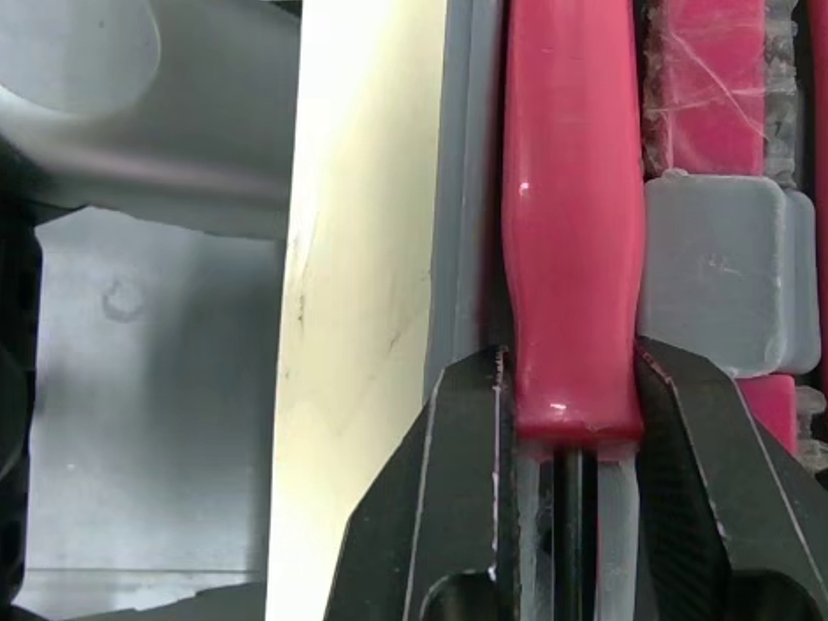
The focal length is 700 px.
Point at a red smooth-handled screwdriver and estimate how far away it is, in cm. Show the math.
Location: (572, 138)
Edges: (515, 335), (633, 335)
Apparent size = 633 − 515 = 118 px
Actual size ≈ 1.6 cm
Distance from the camera = focal length × actual size / apparent size = 700 × 1.6 / 118 = 9.5 cm
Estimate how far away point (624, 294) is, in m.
0.094
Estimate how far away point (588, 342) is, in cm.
9.1
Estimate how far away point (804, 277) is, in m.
0.107
